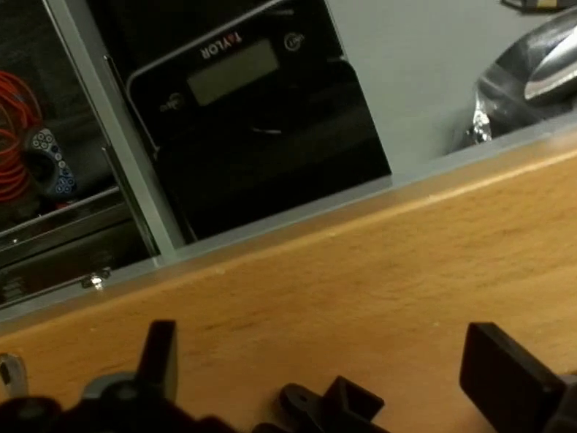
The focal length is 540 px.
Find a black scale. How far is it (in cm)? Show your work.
Position in the image: (245, 97)
Edges: (137, 125), (342, 51)
Apparent size = sqrt((342 - 137)^2 + (125 - 51)^2) = 218 px
Actual size: about 15.1 cm
Depth = focal length * actual size / apparent size = 540 * 15.1 / 218 = 37.4 cm
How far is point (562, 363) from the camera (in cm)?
29.1
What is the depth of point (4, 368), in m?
0.339
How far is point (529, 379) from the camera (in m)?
0.126
